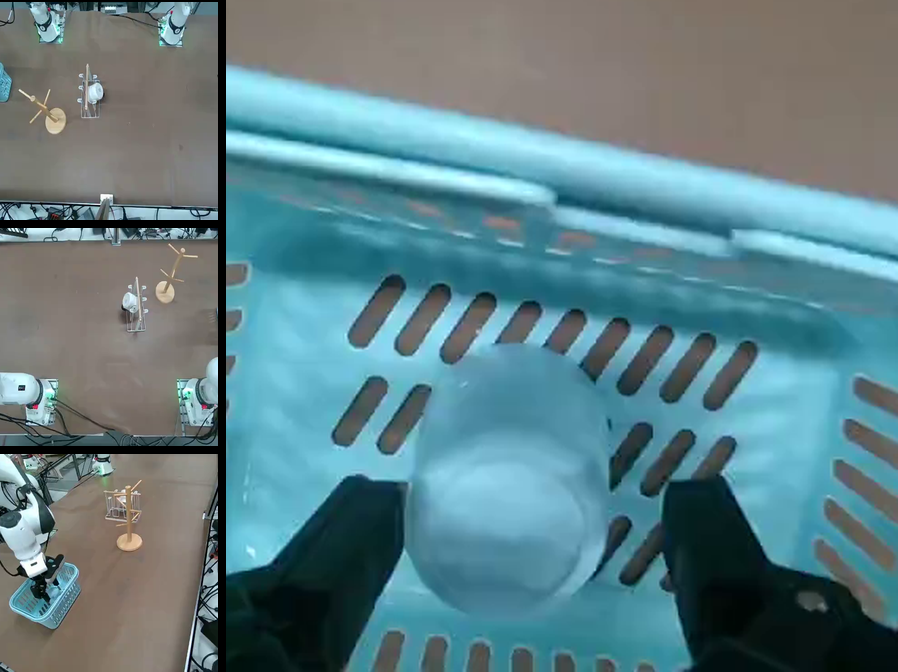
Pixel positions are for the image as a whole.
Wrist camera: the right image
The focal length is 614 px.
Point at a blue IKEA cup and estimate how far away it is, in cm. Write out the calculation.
Position in the image: (505, 487)
Edges: (410, 478), (608, 481)
Apparent size = √((608 − 410)² + (481 − 478)²) = 198 px
Physical size ≈ 5.4 cm
Depth = focal length × physical size ÷ apparent size = 614 × 5.4 ÷ 198 = 16.7 cm
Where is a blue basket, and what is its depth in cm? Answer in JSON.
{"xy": [541, 174], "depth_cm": 9.5}
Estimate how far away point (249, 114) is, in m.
0.09
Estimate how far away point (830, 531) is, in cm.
24.7
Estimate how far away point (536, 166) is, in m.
0.09
